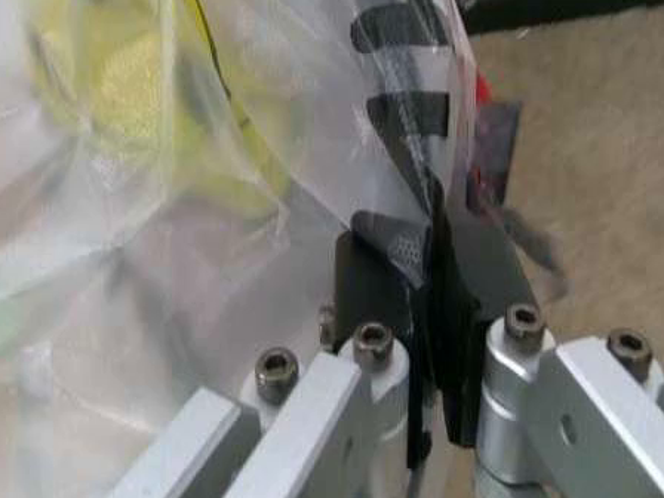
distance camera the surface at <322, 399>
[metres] 0.074 metres
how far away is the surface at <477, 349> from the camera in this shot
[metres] 0.095 metres
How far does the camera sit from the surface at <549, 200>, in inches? 18.0 inches
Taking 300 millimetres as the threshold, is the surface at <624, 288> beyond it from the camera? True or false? true
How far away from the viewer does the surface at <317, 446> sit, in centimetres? 6.7 centimetres
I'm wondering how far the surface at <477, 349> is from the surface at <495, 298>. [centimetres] 0.8 centimetres
